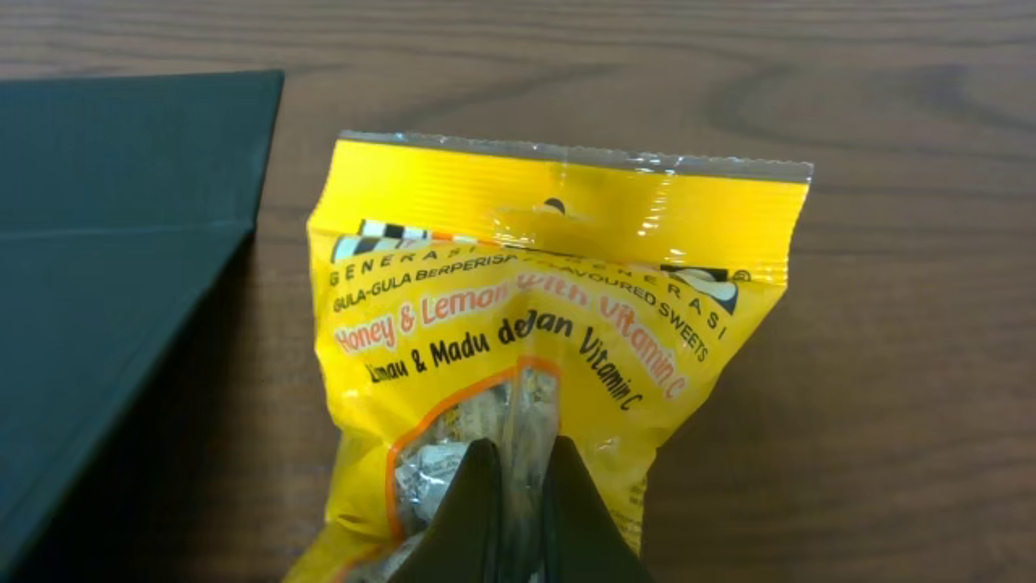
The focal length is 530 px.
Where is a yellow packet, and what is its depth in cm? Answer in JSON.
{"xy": [556, 274], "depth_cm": 10.3}
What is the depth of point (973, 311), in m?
0.166
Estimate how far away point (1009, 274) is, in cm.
17.3
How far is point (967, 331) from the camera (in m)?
0.162
